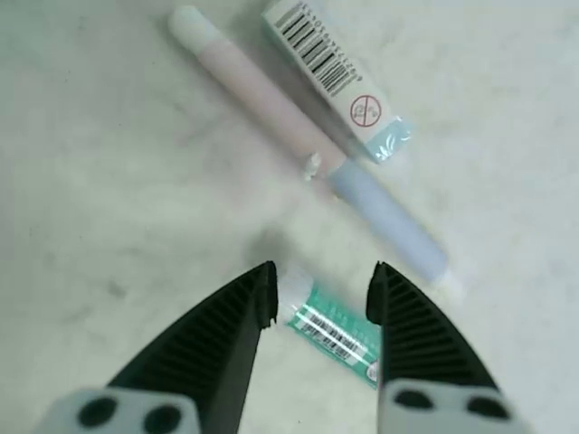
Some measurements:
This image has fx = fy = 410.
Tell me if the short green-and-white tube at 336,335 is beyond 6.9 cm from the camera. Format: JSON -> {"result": true}
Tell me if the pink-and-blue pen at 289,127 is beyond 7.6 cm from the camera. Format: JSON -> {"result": true}
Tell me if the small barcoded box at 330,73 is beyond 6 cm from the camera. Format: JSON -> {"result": true}
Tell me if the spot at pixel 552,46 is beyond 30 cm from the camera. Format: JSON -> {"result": false}
